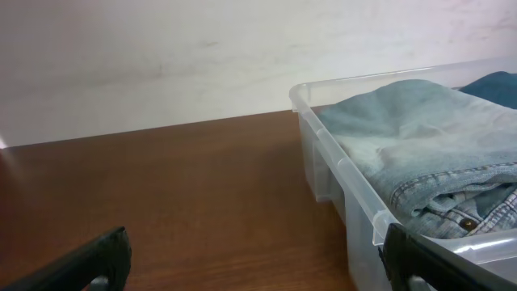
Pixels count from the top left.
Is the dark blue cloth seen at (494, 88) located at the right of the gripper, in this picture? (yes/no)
Yes
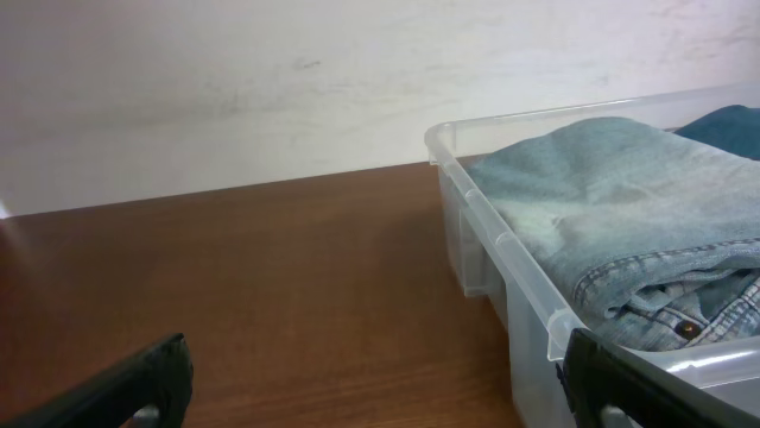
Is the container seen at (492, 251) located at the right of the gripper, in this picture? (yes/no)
Yes
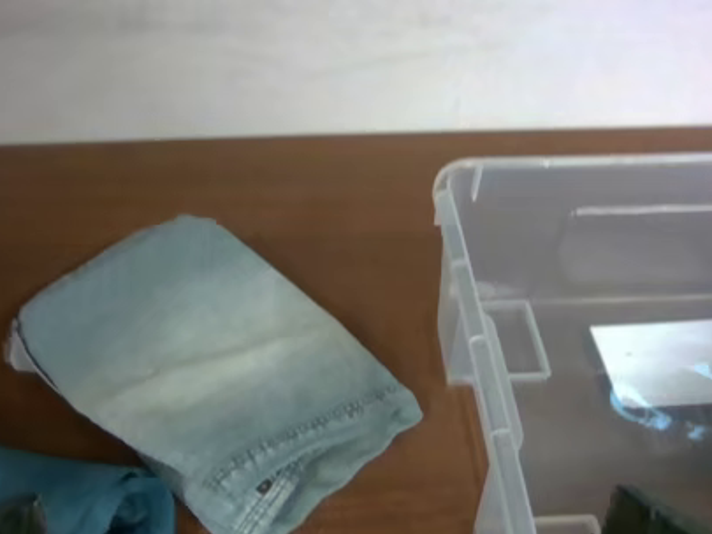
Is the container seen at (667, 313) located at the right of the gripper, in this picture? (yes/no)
Yes
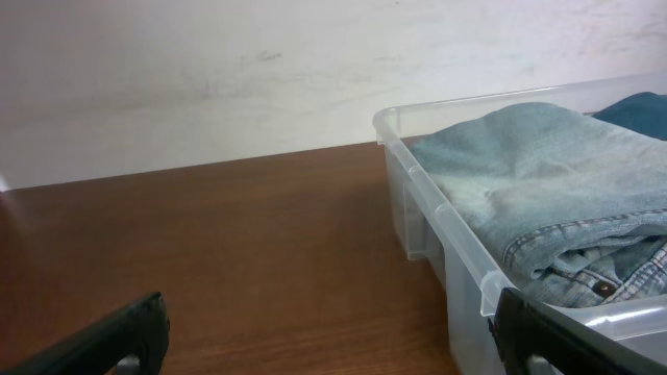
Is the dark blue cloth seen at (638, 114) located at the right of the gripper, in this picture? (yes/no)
Yes
